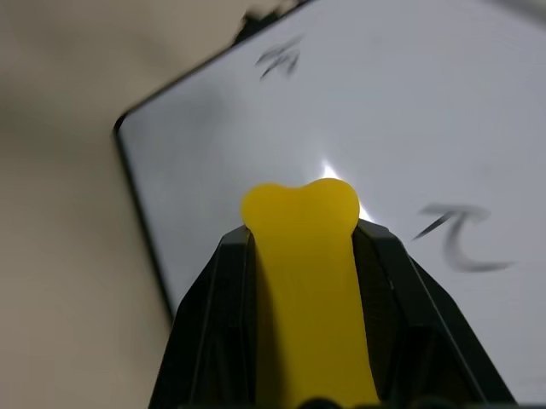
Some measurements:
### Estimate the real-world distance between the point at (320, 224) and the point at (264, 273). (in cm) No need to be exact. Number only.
2

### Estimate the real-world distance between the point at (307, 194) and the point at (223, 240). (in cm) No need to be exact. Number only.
3

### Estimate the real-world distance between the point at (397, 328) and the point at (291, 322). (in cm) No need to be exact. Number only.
3

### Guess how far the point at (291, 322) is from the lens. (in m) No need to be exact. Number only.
0.08

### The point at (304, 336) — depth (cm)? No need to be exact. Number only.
8

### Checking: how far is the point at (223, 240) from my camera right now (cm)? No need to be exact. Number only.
8

